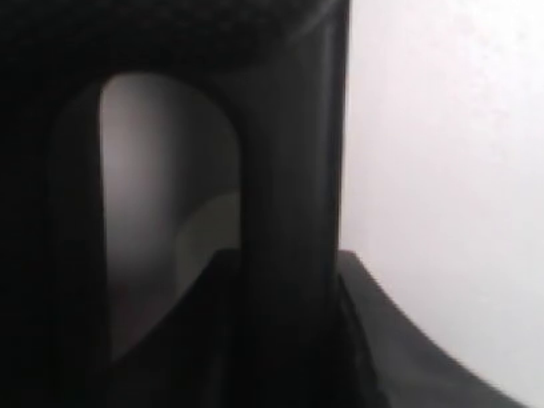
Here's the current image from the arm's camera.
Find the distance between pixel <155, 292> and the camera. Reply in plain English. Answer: 13.6 cm, roughly.
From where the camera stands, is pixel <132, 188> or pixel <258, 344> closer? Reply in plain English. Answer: It's pixel <258, 344>.
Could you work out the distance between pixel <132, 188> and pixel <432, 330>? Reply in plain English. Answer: About 6.8 cm.
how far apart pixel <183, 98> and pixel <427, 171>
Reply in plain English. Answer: I get 4.9 cm.
